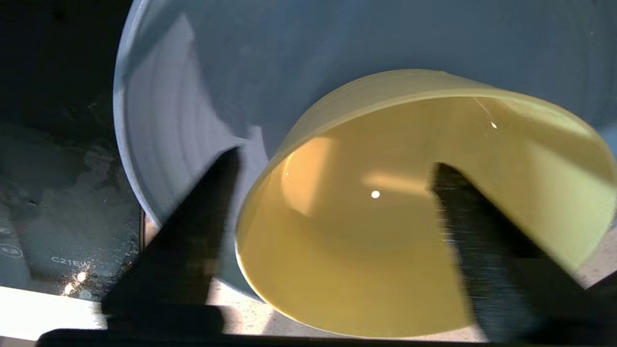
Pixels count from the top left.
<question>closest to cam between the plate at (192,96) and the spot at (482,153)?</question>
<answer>the plate at (192,96)</answer>
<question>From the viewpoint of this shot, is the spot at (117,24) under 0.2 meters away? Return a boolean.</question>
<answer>true</answer>
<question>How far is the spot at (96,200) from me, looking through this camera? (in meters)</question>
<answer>0.171 meters</answer>
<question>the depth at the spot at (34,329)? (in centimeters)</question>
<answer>23.1 centimeters</answer>
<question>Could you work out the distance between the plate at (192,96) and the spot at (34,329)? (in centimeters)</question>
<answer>23.7 centimeters</answer>
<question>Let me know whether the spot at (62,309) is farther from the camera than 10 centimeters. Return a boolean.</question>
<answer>true</answer>
